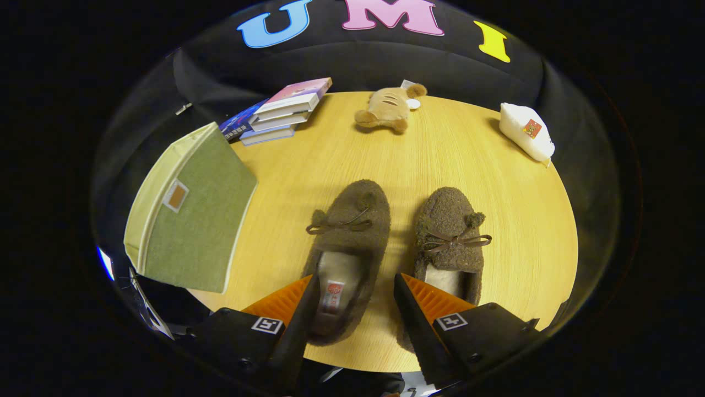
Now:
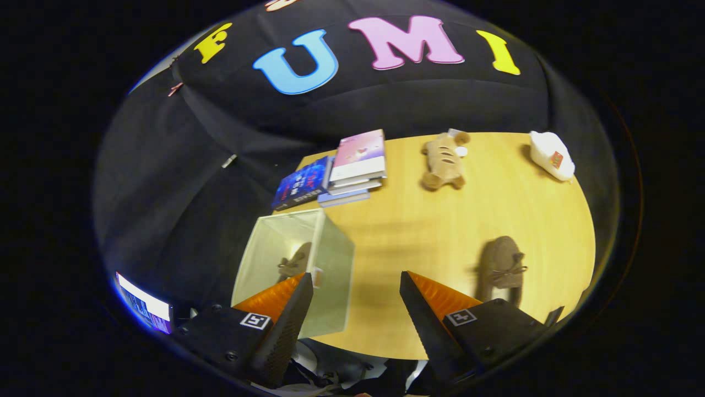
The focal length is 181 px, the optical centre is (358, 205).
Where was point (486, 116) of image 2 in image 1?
[454, 86]
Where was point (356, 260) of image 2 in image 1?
[252, 200]
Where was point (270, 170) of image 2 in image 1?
[219, 119]
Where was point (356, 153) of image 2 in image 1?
[292, 92]
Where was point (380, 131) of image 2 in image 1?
[327, 78]
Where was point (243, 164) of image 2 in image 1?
[196, 113]
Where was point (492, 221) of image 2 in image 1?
[437, 174]
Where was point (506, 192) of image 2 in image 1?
[461, 147]
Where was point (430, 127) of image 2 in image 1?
[388, 86]
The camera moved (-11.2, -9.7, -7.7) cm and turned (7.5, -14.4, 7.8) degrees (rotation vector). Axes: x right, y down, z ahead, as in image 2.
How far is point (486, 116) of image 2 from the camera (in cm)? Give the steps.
Same point in image 1: (454, 86)
Lens distortion: too large to triangulate
Estimated depth ≈ 51.3 cm
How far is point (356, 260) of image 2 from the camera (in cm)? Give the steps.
Same point in image 1: (252, 200)
Lens distortion: too large to triangulate
Estimated depth ≈ 42.9 cm
